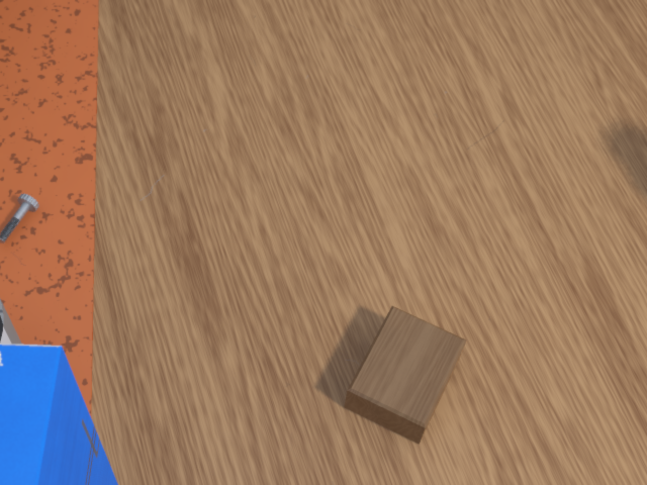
[request] Which is at a greater distance from the camera, the point at [198, 112] or the point at [74, 362]?
[reply] the point at [198, 112]
[request] Find the depth of the block at [404, 374].
[reply] 494 millimetres
[request] Judging from the image, how far is the bolt at [18, 215] from the point at [505, 255]?
[reply] 274 millimetres
[request] What is the true 3D distance from the point at [218, 267] to the block at [404, 374]?
[reply] 125 millimetres
[request] Find the distance between the point at [299, 210] and the point at [198, 112].
[reply] 94 millimetres
[request] Give me the direct distance from the point at [74, 362] to the point at [208, 353].
[reply] 69 millimetres
[request] Estimate the distance between the camera and the bolt at [18, 215].
[reply] 549 millimetres
